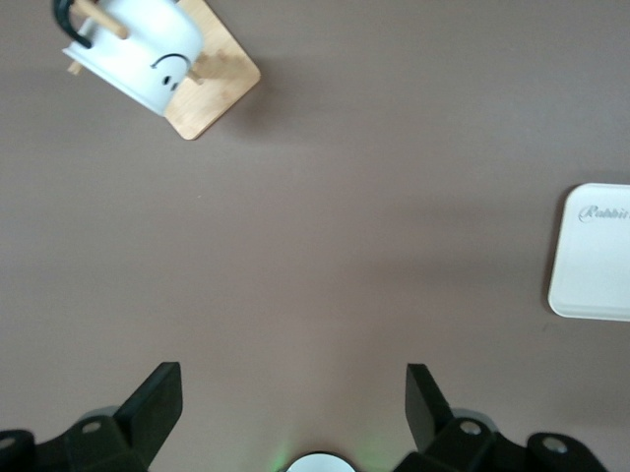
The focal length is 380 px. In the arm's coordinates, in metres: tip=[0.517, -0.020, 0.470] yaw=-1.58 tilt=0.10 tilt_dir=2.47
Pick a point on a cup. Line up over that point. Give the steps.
Cup: pixel (145, 64)
Going straight down, the gripper lands at: (330, 229)
Offset right in the image ~ -0.148 m
Offset up in the image ~ 0.188 m
Image right, in the arm's axes = (cos(yaw), sin(yaw)) = (cos(-1.58), sin(-1.58)) = (-0.009, -1.000)
Image up, in the arm's axes = (-sin(yaw), cos(yaw)) = (1.000, -0.009)
Move = offset right * image right + offset up * image up = -0.148 * (-0.009, -1.000) + 0.188 * (1.000, -0.009) = (0.189, 0.146) m
Target = tip + move = (0.517, -0.020) + (0.189, 0.146) = (0.706, 0.126) m
Distance to move = sqrt(0.189**2 + 0.146**2) = 0.239 m
Lined up before the move (within 0.02 m)? 0.239 >= 0.02, so no
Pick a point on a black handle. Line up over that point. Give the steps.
Black handle: pixel (71, 31)
Going straight down, the gripper lands at: (330, 229)
Offset right in the image ~ -0.192 m
Offset up in the image ~ 0.205 m
Image right, in the arm's axes = (cos(yaw), sin(yaw)) = (cos(-1.58), sin(-1.58)) = (-0.009, -1.000)
Image up, in the arm's axes = (-sin(yaw), cos(yaw)) = (1.000, -0.009)
Move = offset right * image right + offset up * image up = -0.192 * (-0.009, -1.000) + 0.205 * (1.000, -0.009) = (0.207, 0.190) m
Target = tip + move = (0.517, -0.020) + (0.207, 0.190) = (0.724, 0.170) m
Distance to move = sqrt(0.207**2 + 0.190**2) = 0.281 m
Lined up before the move (within 0.02 m)? 0.281 >= 0.02, so no
